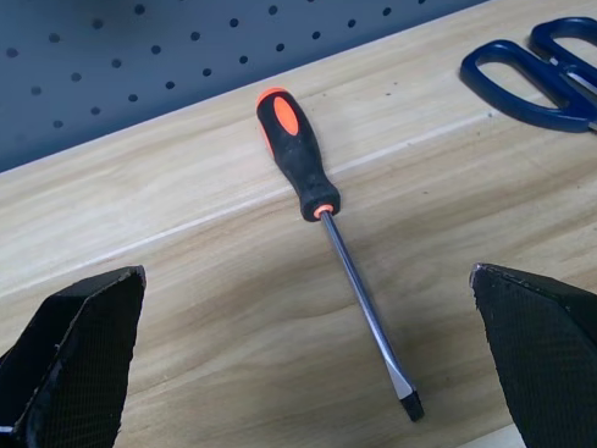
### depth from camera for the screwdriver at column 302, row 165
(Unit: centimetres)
approx. 23.1 cm

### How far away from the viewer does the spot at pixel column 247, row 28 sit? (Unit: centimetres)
approx. 29.1 cm

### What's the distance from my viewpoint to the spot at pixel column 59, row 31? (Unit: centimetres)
approx. 25.5 cm

